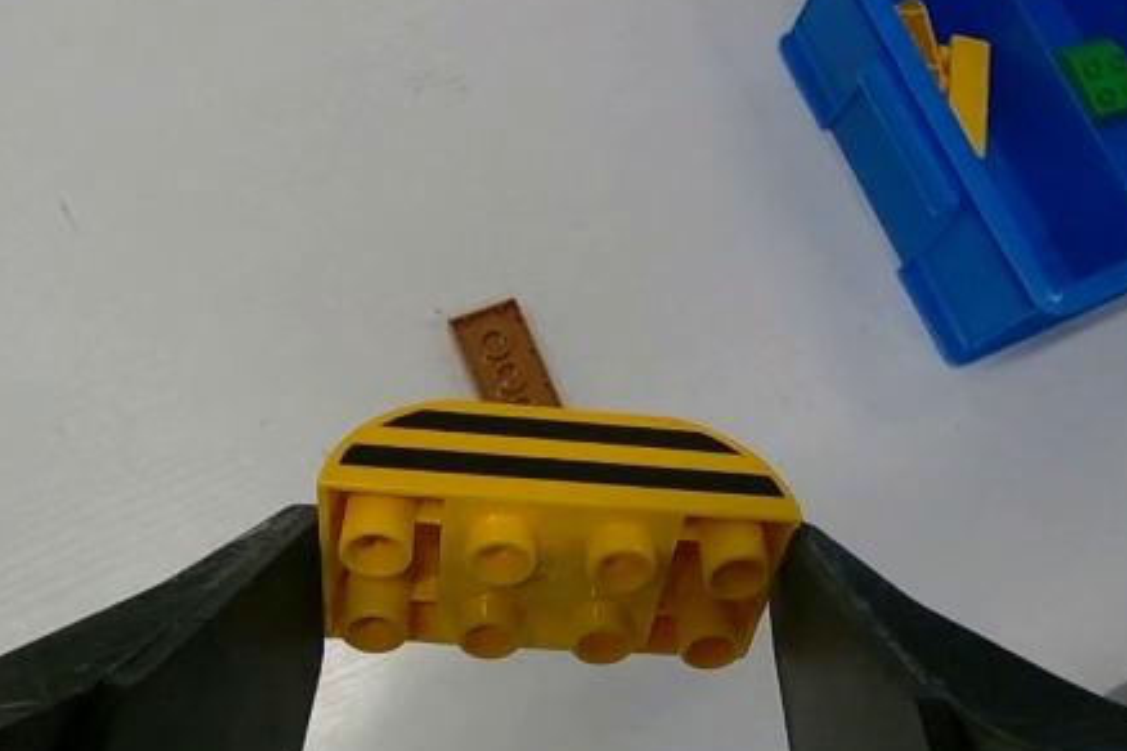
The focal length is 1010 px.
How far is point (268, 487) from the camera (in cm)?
40.9
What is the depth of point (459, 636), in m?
0.14
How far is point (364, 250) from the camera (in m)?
0.44
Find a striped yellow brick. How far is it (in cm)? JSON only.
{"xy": [554, 531], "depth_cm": 13.3}
